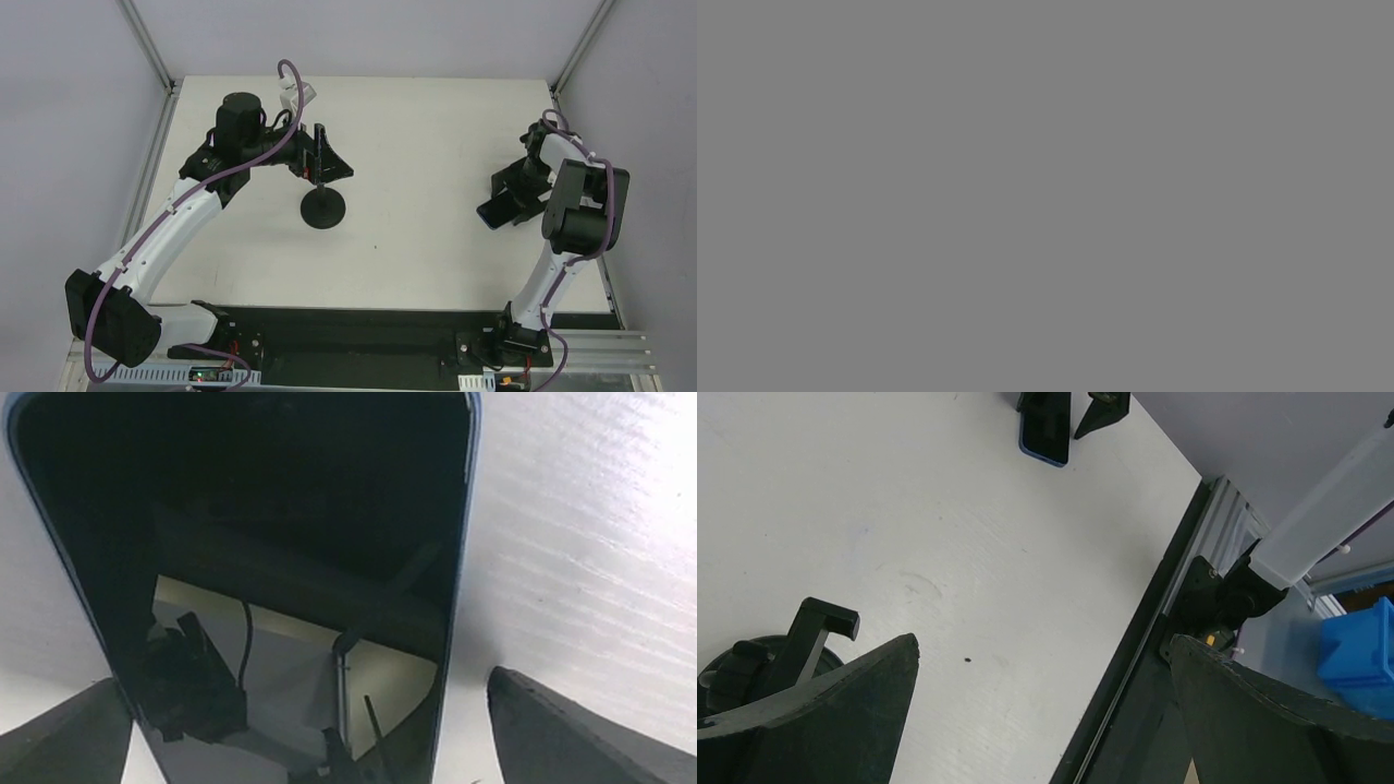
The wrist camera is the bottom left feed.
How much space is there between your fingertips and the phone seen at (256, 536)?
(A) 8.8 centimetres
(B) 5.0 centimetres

B

